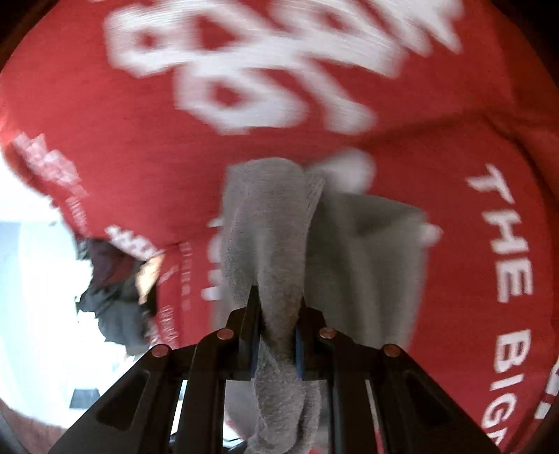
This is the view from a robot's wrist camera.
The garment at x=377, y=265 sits 14 centimetres from the camera.
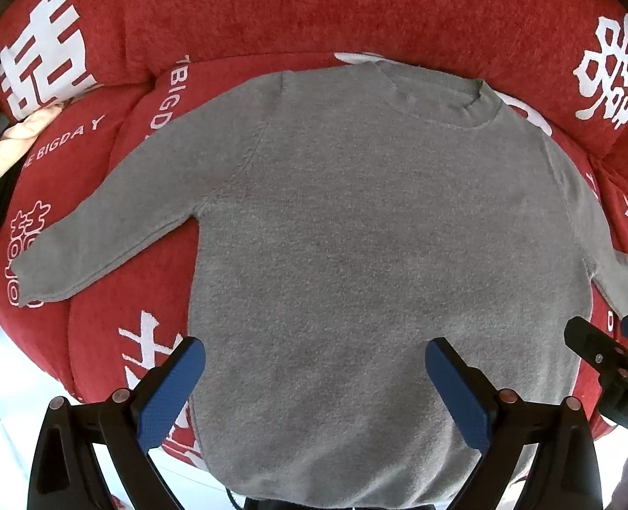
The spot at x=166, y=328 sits 20 centimetres from the camera.
